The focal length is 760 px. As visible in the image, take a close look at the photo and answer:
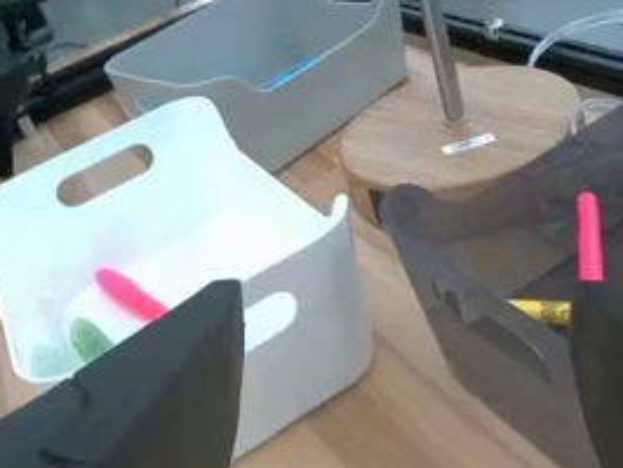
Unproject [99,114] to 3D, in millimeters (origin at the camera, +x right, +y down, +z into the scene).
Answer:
(-198, -113, 713)

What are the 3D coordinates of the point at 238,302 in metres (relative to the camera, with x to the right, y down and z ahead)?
(-0.009, 0.009, 0.099)

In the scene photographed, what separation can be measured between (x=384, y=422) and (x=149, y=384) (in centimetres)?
25.4

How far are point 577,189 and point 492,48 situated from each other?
0.743 ft

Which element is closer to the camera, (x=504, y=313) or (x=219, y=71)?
(x=504, y=313)

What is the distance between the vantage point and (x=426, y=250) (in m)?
0.269

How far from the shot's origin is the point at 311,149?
52.6cm

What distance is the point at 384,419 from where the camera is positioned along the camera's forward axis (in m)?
0.316

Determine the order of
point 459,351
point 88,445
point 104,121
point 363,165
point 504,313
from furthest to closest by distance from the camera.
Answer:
point 104,121, point 363,165, point 459,351, point 504,313, point 88,445

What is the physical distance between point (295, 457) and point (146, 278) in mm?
172

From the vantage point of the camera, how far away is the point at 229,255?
44.6 centimetres

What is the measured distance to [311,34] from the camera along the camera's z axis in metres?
0.622

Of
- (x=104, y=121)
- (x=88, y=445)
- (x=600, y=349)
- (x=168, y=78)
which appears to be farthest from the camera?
(x=104, y=121)

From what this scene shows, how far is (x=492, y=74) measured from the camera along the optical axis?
1.523ft

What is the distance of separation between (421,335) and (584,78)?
0.771 ft

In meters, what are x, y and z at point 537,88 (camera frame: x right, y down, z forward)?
(0.132, -0.085, 0.433)

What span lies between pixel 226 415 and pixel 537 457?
21.6 centimetres

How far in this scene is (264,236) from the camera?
439 millimetres

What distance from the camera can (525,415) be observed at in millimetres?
275

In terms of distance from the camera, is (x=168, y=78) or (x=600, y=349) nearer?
(x=600, y=349)

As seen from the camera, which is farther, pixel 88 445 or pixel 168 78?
pixel 168 78

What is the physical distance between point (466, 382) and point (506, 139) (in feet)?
0.486

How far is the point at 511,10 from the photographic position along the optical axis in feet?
9.616
